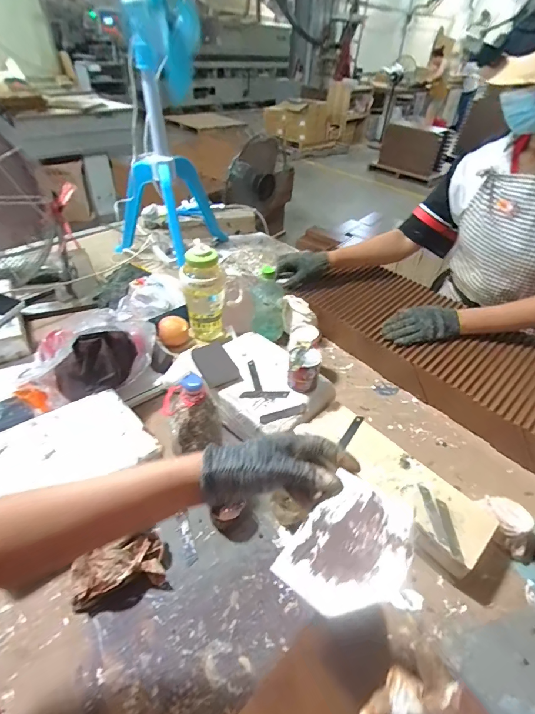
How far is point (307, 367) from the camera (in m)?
0.70
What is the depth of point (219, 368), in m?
0.76
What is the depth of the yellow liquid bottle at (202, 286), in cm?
87.5
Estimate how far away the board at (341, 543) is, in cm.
33.2
